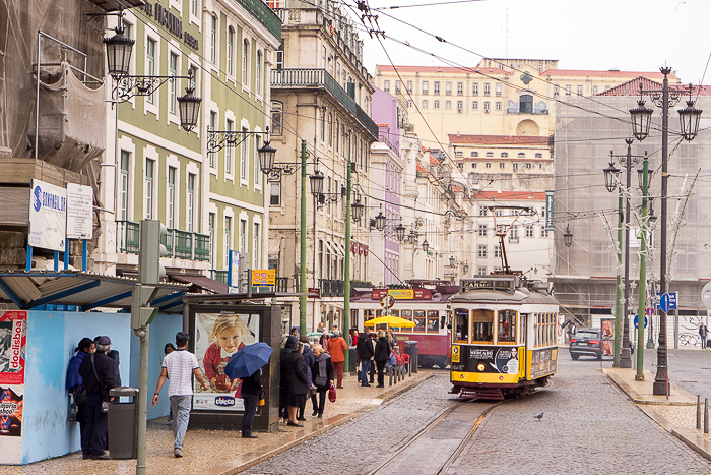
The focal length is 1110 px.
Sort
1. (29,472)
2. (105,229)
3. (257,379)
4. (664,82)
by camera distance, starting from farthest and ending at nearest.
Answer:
(664,82)
(105,229)
(257,379)
(29,472)

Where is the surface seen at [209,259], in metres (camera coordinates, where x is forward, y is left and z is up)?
(34.09, 4.47, -0.69)

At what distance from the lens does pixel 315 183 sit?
33.6 meters

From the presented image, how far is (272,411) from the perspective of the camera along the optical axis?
1906 cm

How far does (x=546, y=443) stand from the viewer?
1828cm

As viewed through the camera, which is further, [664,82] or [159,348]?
[664,82]

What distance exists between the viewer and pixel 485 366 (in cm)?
2778

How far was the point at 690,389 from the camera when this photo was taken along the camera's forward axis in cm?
3356

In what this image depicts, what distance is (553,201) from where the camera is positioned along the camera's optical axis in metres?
74.9

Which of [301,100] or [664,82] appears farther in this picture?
[301,100]

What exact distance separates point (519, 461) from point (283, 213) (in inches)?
1435

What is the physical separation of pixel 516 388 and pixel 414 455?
1247 cm

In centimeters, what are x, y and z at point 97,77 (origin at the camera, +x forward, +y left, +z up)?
(2275, 529, 326)

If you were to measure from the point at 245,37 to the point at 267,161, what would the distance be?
1125cm

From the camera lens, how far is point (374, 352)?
32.4m

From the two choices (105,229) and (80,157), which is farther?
(105,229)

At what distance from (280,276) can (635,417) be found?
29136 millimetres

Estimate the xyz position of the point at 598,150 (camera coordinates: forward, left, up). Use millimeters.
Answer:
(71250, -15596, 5600)

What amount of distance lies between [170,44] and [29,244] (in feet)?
53.1

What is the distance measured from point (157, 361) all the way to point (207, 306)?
90.6 inches

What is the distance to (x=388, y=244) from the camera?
7300 cm

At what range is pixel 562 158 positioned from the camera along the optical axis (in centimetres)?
7206

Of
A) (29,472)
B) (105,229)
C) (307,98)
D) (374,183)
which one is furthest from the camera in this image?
(374,183)
